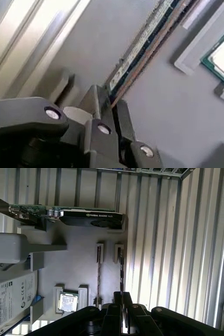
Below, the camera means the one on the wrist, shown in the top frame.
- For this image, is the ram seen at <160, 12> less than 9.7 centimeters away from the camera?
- no
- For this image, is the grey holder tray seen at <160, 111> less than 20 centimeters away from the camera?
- no
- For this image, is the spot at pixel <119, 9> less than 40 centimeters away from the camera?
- yes
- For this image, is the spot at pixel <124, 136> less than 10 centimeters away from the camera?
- no
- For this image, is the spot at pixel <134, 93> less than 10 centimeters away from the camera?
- no
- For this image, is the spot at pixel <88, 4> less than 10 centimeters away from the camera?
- no
